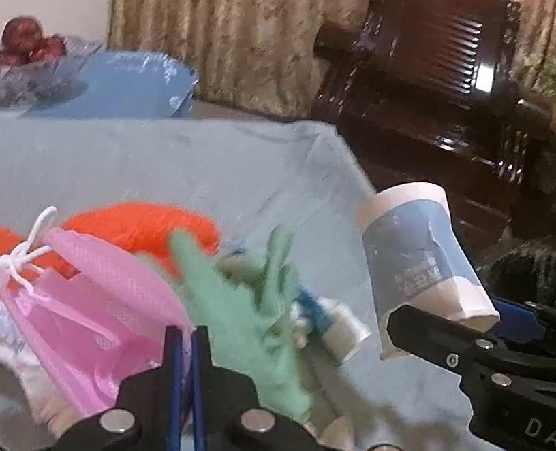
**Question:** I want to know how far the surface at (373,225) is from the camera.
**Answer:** 198 millimeters

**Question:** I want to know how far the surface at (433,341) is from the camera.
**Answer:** 150 millimeters

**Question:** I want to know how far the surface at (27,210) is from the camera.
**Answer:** 349 millimeters

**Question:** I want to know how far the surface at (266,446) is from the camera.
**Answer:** 71 millimeters

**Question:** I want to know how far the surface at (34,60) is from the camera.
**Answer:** 578 millimeters

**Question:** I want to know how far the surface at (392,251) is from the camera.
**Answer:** 187 millimeters

